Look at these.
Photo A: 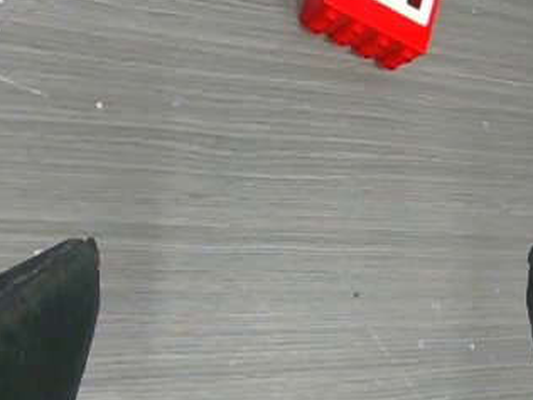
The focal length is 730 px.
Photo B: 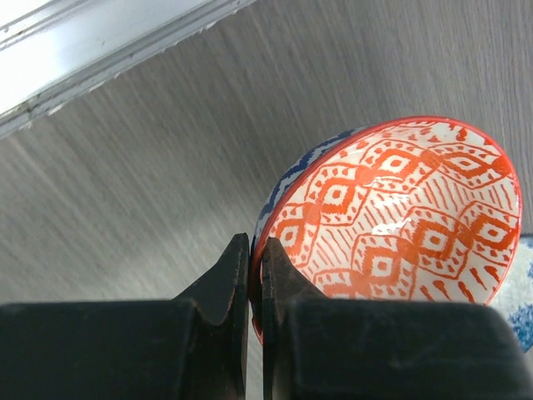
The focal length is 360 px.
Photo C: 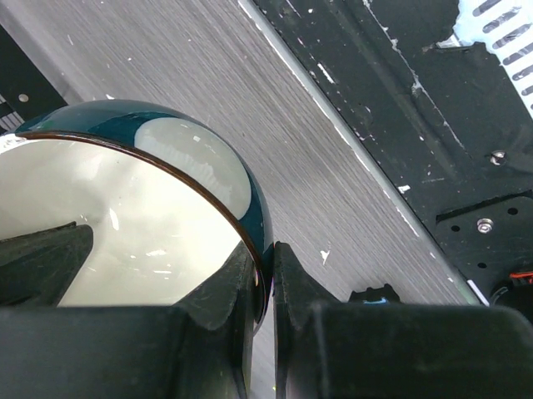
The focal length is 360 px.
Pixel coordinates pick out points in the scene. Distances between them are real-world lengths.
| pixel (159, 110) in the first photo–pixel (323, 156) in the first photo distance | 8.9 cm. |
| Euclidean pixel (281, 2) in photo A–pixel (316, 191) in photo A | 10.3 cm. |
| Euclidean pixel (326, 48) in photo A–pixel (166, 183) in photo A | 11.7 cm. |
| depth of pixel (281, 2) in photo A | 38.6 cm. |
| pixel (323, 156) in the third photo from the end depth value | 38.6 cm. |
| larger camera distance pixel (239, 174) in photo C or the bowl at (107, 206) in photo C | The bowl at (107, 206) in photo C. |
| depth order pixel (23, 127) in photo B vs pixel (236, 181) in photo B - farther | Pixel (236, 181) in photo B. |
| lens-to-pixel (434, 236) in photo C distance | 29.4 cm. |
